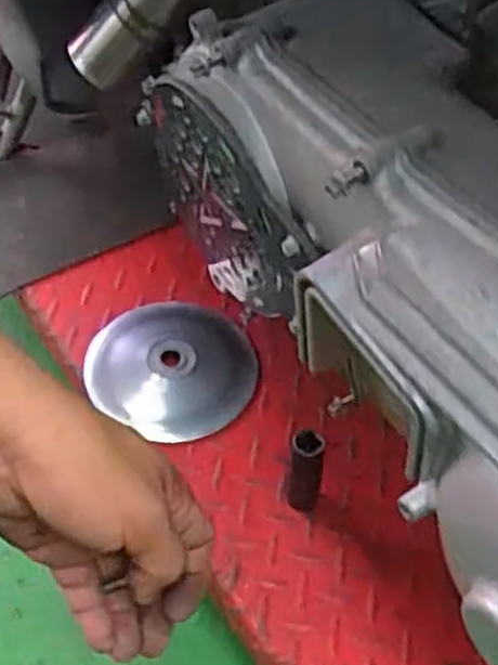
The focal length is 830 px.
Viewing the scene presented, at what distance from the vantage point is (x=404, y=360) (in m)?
0.331

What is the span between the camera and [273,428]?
2.067 ft

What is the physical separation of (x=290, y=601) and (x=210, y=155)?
298 millimetres

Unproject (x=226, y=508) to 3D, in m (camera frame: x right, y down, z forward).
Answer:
(-0.016, 0.127, 0.594)

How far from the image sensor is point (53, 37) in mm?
564

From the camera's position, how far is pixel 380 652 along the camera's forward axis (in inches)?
21.00

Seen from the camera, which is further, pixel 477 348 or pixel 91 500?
pixel 91 500

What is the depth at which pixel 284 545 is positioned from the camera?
57.2 centimetres

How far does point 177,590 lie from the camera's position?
0.409 metres

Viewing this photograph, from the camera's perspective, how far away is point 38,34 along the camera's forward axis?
56.5 cm

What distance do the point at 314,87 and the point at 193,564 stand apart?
0.799 ft

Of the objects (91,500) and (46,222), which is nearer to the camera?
(91,500)

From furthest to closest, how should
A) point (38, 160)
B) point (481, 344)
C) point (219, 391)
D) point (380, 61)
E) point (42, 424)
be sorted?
point (38, 160), point (219, 391), point (380, 61), point (42, 424), point (481, 344)

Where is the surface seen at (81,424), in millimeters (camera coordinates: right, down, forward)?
(-73, 40, 358)

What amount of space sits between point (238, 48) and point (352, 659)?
1.227 ft

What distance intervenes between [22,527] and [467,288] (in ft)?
0.736

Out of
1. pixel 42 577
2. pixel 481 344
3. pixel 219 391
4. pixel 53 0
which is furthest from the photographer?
pixel 42 577

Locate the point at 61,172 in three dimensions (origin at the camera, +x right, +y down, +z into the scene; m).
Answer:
(-0.183, -0.155, 0.804)

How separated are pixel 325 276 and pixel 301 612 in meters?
0.281

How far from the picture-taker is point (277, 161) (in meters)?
0.407

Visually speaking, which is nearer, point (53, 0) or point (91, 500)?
point (91, 500)

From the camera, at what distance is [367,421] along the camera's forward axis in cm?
61.9

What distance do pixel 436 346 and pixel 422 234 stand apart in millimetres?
49
